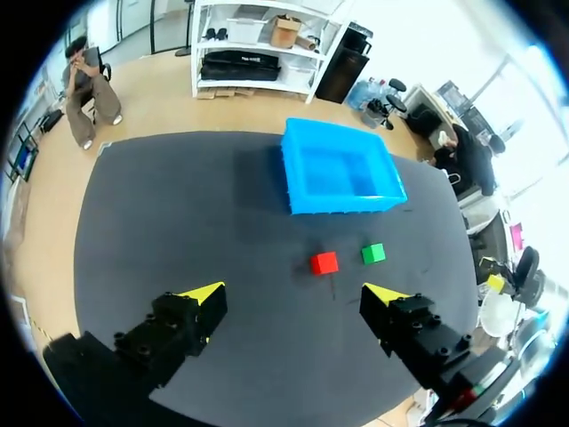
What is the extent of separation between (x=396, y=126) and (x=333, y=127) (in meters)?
2.365

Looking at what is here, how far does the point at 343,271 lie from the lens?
11.87 inches

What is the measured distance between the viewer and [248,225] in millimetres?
287

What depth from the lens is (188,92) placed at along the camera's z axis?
49.98 inches

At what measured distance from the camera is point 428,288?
1.137 feet

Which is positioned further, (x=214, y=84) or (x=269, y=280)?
(x=214, y=84)

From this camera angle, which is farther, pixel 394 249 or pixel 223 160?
pixel 394 249

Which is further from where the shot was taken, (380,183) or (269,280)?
(380,183)

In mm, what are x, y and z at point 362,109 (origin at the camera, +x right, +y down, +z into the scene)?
(799, -1243, 1797)

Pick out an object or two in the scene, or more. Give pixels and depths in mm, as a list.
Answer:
- box (343, 199): 269 mm
- red cube (324, 263): 267 mm
- green cube (373, 253): 298 mm

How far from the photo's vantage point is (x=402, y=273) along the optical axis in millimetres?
337

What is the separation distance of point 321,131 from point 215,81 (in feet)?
4.934

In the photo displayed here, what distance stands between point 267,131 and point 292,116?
1.037 ft

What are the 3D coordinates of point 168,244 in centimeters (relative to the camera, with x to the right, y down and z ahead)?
(-18.7, 4.0, 23.4)

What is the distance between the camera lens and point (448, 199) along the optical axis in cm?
52.7

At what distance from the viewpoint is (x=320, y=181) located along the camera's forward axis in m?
0.353

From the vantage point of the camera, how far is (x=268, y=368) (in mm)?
209

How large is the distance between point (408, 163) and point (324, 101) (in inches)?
63.37
